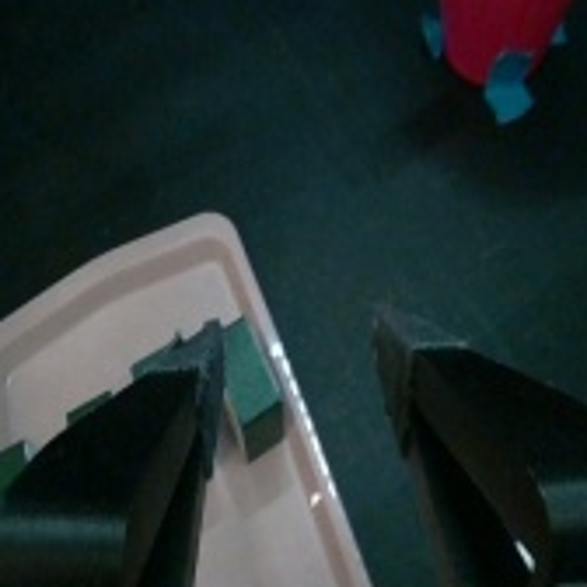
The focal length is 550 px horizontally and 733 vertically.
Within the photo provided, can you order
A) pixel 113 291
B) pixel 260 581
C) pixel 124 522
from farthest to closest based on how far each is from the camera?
pixel 113 291
pixel 260 581
pixel 124 522

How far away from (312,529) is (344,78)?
0.223m

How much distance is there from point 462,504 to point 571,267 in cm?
22.0

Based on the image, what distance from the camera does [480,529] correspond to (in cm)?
11.2

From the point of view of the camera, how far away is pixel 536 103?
0.348 m

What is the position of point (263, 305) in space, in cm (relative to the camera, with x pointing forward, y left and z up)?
(28.9, 1.6, -0.5)

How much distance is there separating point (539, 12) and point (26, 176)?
1.044ft

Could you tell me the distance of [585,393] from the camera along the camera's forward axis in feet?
0.884

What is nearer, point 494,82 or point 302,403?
point 302,403

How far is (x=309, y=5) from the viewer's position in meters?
0.400

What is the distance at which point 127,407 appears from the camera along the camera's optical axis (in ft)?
0.322

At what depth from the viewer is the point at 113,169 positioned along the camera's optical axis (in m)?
0.345

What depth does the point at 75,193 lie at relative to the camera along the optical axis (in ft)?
1.108

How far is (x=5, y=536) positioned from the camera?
7.0cm

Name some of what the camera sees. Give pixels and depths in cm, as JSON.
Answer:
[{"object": "plate", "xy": [127, 295], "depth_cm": 30.3}]

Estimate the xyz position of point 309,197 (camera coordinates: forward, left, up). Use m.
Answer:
(0.327, -0.009, 0.043)

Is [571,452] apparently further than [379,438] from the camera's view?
No

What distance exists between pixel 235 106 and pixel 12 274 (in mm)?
159
